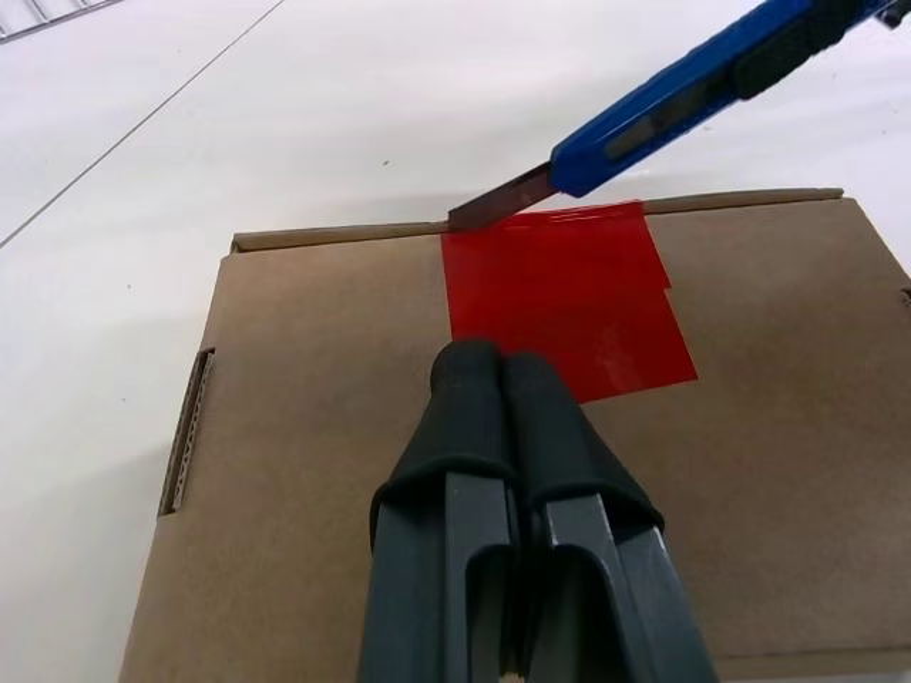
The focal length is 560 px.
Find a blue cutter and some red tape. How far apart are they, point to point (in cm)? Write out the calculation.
Blue cutter: pixel (770, 41), depth ≈ 9.9 cm
Red tape: pixel (564, 285), depth ≈ 12.7 cm
Gap across the image ≈ 5.2 cm
Depth gap = 12.7 − 9.9 = 2.8 cm
Distance = √(gap across the image² + depth gap²) = √(5.2² + 2.8²) = 5.9 cm
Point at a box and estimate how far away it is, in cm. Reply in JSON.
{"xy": [770, 456], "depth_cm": 9.9}
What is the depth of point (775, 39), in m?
0.099
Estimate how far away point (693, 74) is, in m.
0.104
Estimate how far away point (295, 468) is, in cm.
10.3
